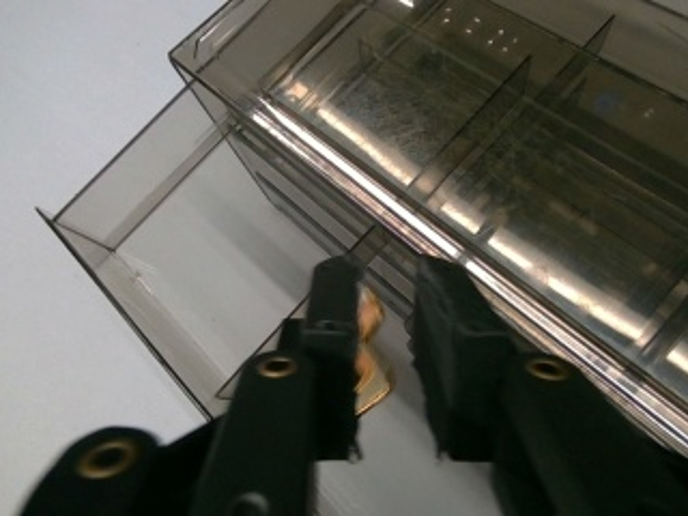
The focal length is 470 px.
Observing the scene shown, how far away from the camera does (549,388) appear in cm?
6.4

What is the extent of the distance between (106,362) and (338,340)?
0.19 meters

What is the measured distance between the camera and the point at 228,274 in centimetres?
22.9

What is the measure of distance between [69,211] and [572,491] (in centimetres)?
14.4

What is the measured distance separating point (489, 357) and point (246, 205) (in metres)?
0.19

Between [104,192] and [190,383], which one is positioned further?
[190,383]

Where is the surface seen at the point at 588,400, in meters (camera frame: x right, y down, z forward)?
(0.032, 0.019, 0.062)

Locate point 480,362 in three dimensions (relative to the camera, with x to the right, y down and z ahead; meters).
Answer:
(0.021, 0.016, 0.072)

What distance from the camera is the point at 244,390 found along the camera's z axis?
6.4 centimetres

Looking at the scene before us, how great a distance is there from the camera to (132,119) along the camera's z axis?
0.28 meters

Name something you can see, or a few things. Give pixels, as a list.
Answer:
- small golden handle (370,357)

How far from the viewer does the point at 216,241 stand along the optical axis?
0.24m

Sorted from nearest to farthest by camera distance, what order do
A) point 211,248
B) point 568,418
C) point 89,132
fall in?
point 568,418 → point 211,248 → point 89,132

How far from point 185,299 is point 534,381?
19.4cm

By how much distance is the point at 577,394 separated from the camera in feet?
0.21

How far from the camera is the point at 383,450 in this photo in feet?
0.62

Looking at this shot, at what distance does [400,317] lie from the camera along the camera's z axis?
0.20 meters
